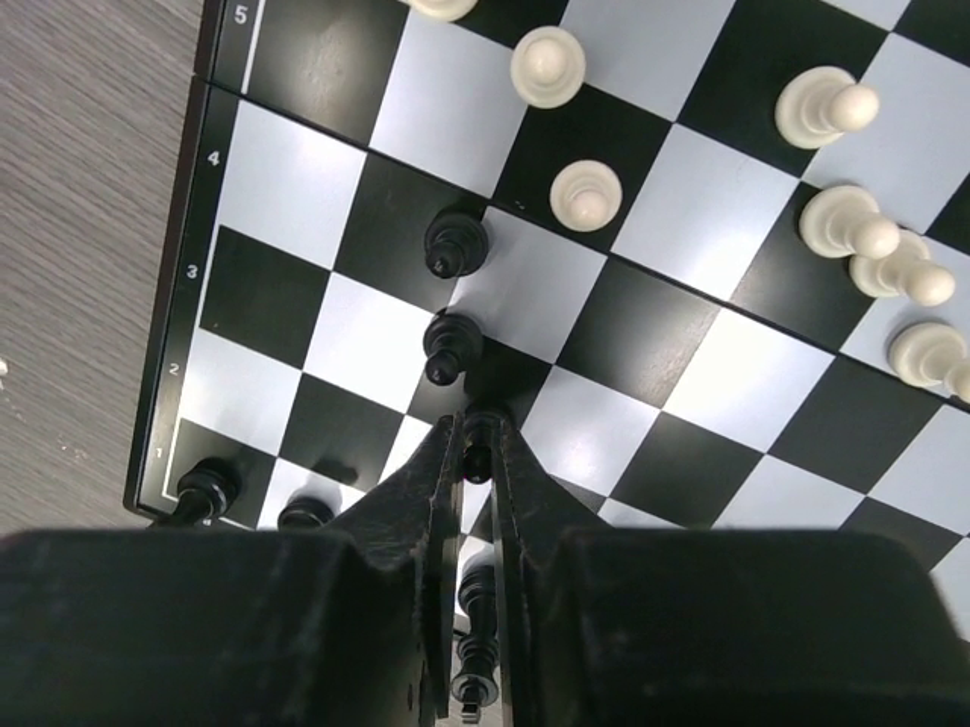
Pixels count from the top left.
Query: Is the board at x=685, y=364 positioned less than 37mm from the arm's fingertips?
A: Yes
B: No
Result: B: No
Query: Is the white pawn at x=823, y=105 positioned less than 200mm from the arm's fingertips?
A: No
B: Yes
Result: B: Yes
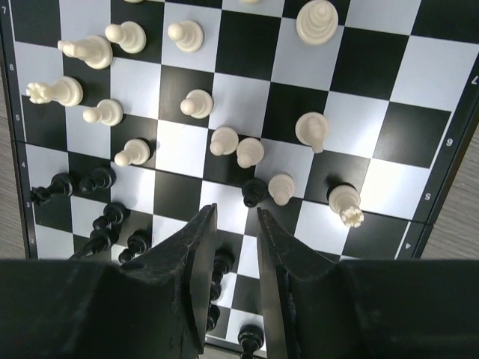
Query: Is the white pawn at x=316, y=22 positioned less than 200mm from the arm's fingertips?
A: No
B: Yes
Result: B: Yes
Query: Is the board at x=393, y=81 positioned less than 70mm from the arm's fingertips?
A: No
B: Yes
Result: A: No
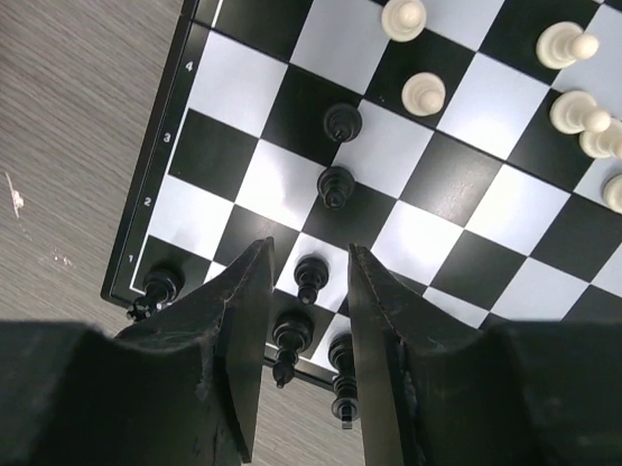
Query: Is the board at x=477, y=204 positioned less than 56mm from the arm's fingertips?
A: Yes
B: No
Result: B: No
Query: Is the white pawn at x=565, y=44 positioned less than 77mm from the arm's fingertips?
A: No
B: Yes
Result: A: No
